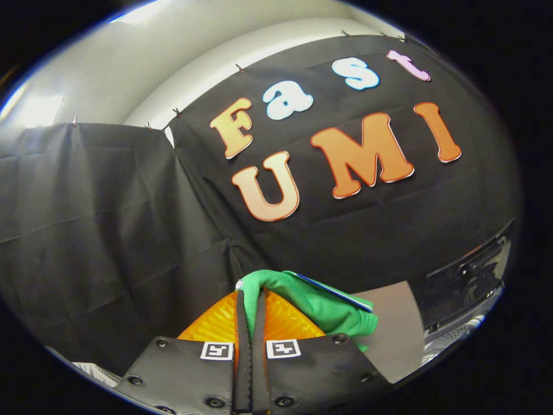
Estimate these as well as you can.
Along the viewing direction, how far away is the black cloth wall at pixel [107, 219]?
59.6 centimeters

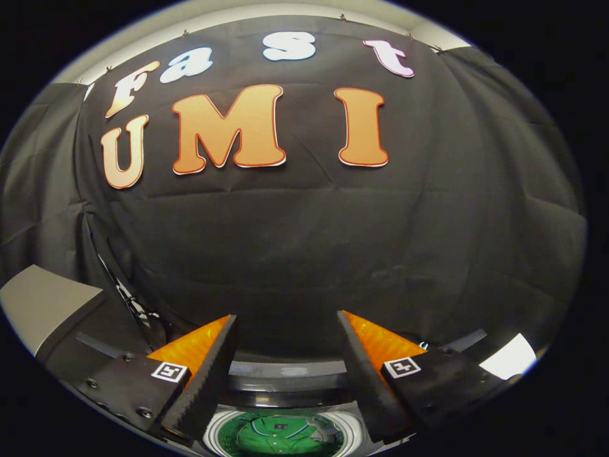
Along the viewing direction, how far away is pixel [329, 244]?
65.1 centimeters

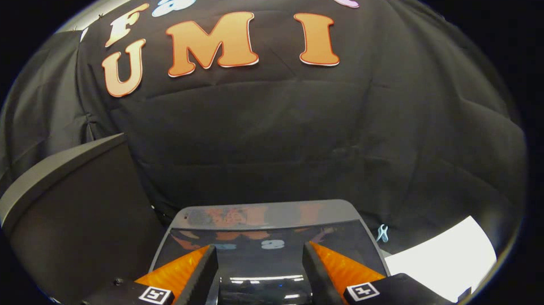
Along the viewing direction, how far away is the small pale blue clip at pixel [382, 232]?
91.7 centimeters

